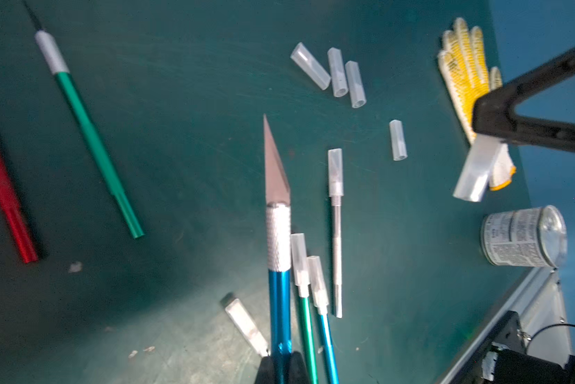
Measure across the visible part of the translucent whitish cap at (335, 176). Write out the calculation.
Physical size ≈ 4.1 cm
Edges: (334, 149), (336, 196)
Apparent size = sqrt((336 - 334)^2 + (196 - 149)^2) = 47 px
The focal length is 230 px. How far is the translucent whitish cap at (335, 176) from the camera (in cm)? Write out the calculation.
Depth = focal length * physical size / apparent size = 230 * 4.1 / 47 = 20.1 cm
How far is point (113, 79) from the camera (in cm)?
14.2
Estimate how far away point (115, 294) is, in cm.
13.9
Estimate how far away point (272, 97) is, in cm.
18.9
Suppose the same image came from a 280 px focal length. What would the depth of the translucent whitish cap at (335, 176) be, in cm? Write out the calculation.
Depth = focal length * physical size / apparent size = 280 * 4.1 / 47 = 24.4 cm
